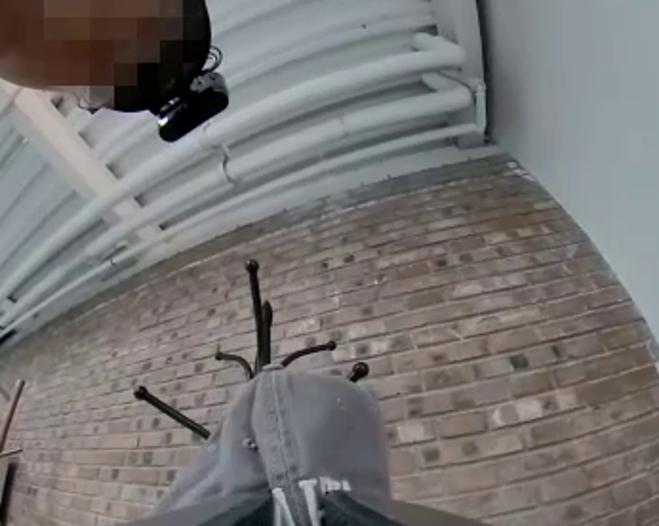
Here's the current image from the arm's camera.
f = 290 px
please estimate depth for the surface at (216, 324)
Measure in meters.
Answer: 0.976 m.
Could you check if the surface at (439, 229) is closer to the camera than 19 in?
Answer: No.
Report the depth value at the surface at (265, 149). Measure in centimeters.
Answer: 115.8 cm.
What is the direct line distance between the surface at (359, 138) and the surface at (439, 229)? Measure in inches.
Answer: 21.2 in.
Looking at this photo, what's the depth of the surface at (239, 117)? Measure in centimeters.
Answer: 106.3 cm.
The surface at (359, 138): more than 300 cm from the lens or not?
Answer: No.
